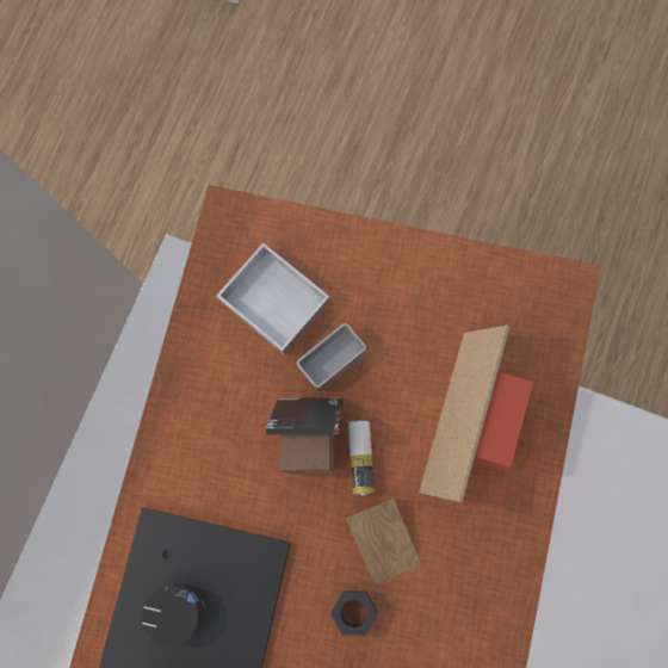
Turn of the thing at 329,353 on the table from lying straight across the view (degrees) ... 39
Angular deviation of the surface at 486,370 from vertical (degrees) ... 24
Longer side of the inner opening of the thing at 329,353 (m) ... 0.061
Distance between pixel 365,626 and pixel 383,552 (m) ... 0.070
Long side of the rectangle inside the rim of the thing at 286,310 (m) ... 0.085
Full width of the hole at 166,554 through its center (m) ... 0.009
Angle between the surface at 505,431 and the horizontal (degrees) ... 0
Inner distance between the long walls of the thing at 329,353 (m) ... 0.031
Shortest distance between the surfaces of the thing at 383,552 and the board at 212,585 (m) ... 0.060
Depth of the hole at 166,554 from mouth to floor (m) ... 0.004
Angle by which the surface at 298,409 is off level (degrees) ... 64
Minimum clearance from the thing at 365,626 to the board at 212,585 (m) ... 0.053
